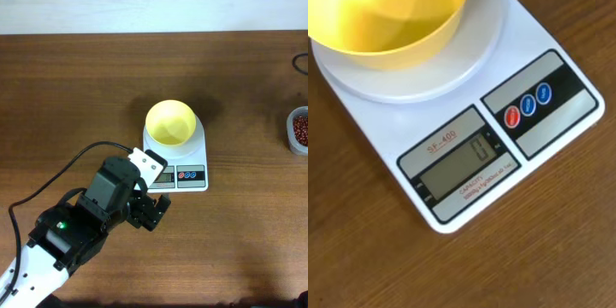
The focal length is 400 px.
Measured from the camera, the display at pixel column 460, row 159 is 27.4 cm away.
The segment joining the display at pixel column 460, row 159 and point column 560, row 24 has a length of 14.3 cm.
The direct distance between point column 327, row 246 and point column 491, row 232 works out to 11.6 cm.
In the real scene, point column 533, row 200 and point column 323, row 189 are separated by 15.3 cm, point to point.
